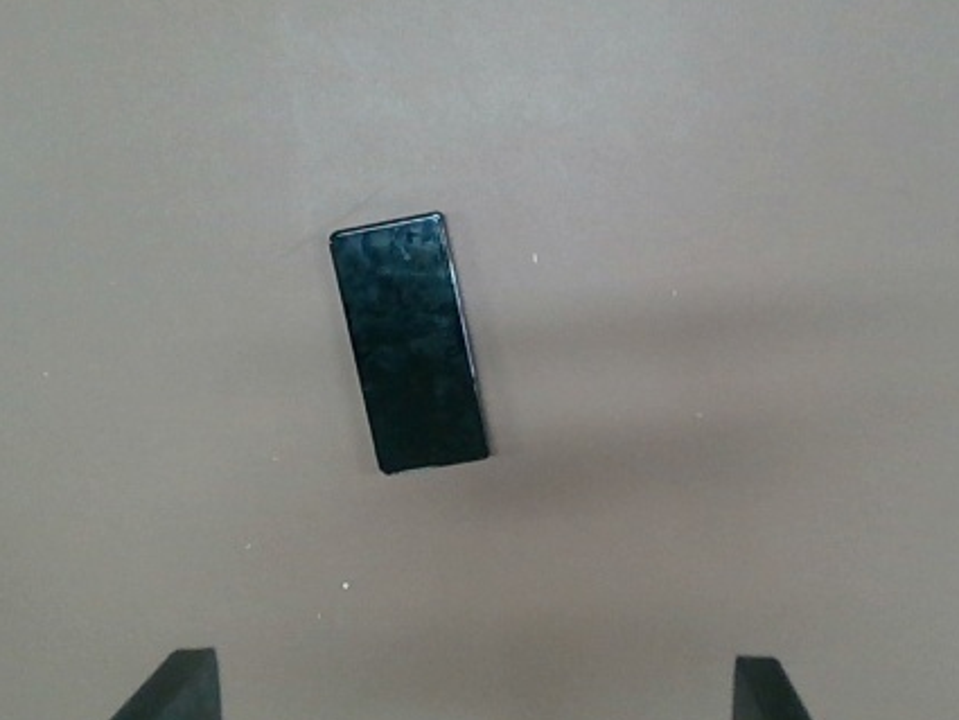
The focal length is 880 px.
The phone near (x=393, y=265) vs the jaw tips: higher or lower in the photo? The phone near (x=393, y=265) is higher in the photo.
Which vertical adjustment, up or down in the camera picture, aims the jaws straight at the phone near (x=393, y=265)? Shift up, then it points at the phone near (x=393, y=265).
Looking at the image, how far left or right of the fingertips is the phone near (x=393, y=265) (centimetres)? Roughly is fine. It's 8 centimetres to the left.
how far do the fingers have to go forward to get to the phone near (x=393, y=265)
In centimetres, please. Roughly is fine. Looks like 38 centimetres.
